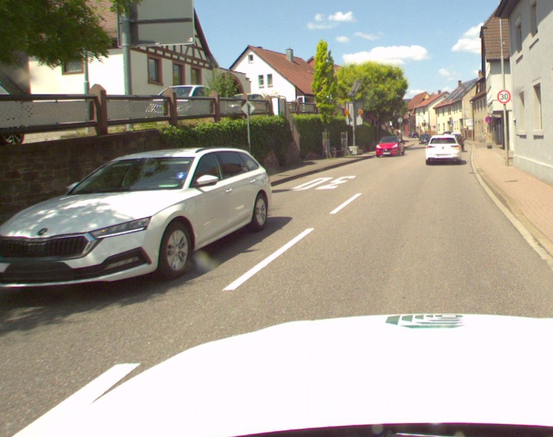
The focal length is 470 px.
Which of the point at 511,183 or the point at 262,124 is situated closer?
the point at 511,183

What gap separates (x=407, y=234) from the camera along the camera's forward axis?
23.9 feet

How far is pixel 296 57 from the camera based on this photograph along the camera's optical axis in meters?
57.2

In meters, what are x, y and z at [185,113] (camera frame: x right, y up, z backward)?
(-2.65, 3.21, -15.73)

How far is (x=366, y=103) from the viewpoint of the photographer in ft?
144

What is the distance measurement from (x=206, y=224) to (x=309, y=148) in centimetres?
2406

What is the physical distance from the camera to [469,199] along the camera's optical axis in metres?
10.4

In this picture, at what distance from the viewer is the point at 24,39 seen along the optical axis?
765 centimetres

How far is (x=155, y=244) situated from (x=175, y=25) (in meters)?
8.45

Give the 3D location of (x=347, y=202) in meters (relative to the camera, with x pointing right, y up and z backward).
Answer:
(1.63, 0.33, -11.05)

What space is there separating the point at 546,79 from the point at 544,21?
1456mm

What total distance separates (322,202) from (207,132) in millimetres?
5680

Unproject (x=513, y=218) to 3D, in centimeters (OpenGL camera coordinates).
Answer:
(416, -11, -786)

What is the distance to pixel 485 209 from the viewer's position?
8.99m

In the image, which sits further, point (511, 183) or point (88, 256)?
point (511, 183)

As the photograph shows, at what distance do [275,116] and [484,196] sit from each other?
1407 cm

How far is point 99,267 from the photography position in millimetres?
6001

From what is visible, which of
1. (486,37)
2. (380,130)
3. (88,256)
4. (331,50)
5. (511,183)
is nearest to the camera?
(88,256)

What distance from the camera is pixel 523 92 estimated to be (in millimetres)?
14118

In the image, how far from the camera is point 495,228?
720 cm

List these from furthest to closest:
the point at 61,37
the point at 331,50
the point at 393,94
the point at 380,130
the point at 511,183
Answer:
the point at 380,130 → the point at 393,94 → the point at 331,50 → the point at 511,183 → the point at 61,37

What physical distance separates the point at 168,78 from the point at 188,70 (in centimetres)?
234
